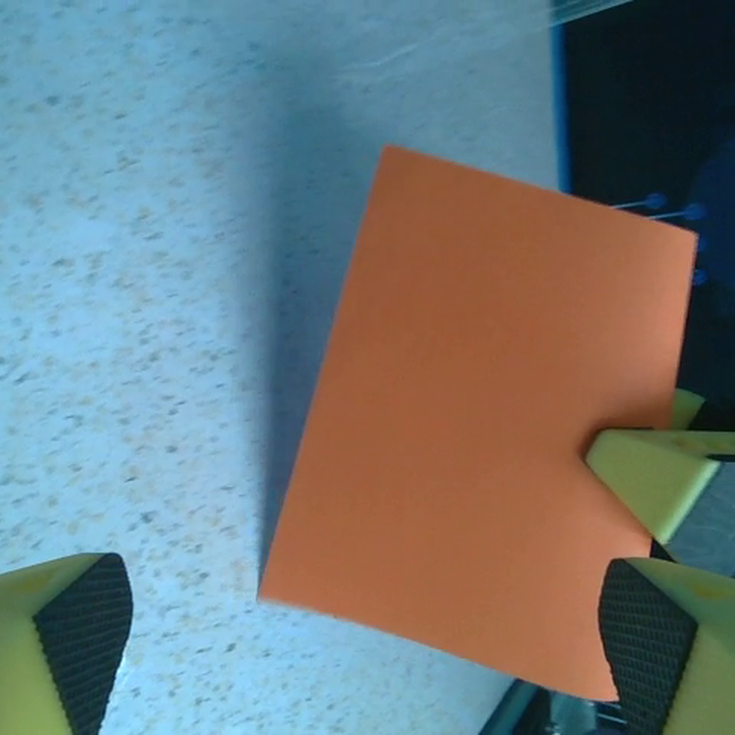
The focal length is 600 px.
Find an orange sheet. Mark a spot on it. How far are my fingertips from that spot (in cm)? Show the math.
Where the fingertips would meet: at (363, 585), depth ≈ 9.3 cm
Orange sheet: at (510, 320), depth ≈ 22.5 cm
Ahead = object depth - fingertip depth = 22.5 - 9.3 = 13.2 cm
Right of the fingertips ≈ 5.7 cm
Down from the fingertips ≈ -5.2 cm
Straight-line distance = √(ahead² + right² + down²) = √(13.2² + 5.7² + (-5.2)²) = 15.3 cm
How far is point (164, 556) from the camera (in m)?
0.221
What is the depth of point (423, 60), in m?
0.402
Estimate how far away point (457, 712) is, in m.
0.428
